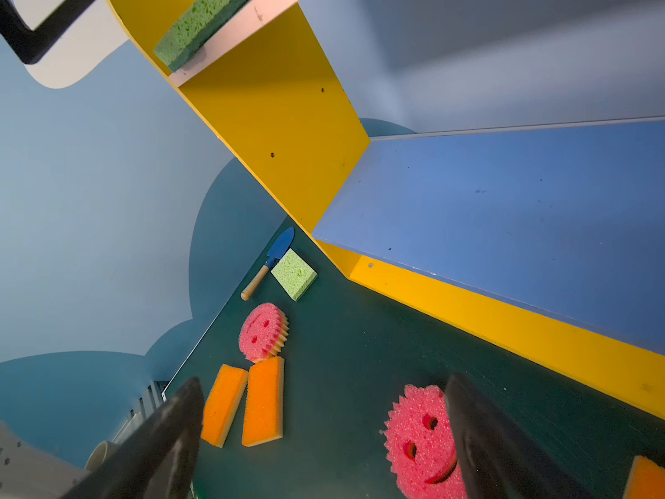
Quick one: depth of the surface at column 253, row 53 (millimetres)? about 322 millimetres
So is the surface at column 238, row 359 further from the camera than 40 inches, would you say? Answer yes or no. no
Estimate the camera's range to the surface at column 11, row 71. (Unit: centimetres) about 43.8 centimetres
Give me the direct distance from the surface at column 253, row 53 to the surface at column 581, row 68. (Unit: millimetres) about 402 millimetres
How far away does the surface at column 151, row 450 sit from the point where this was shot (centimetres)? about 7.0 centimetres
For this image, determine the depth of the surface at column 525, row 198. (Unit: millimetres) about 295 millimetres
